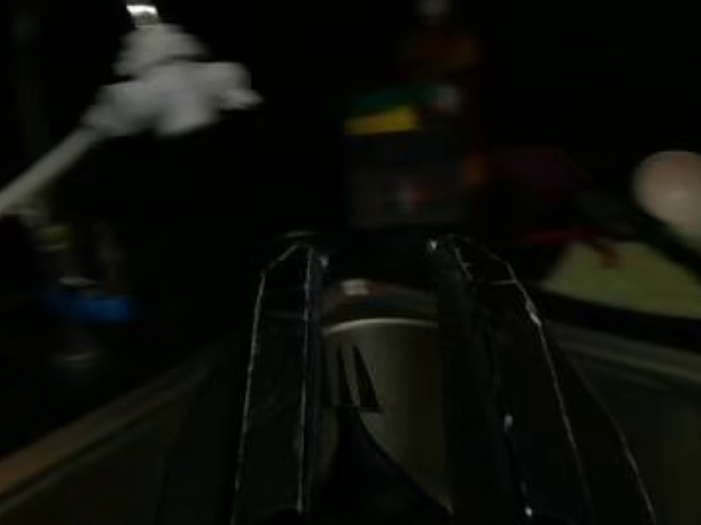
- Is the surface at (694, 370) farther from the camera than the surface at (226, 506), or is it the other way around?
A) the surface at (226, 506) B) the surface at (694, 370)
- B
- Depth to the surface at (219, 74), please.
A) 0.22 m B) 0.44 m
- B
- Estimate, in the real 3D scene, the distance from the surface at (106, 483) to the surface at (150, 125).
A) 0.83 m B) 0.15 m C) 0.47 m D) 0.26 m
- D
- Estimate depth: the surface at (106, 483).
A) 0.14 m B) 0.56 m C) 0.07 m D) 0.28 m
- B
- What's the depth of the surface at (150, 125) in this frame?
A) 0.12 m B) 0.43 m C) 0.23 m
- B
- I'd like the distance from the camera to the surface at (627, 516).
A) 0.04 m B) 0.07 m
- B
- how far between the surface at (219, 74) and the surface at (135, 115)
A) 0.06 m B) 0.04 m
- A
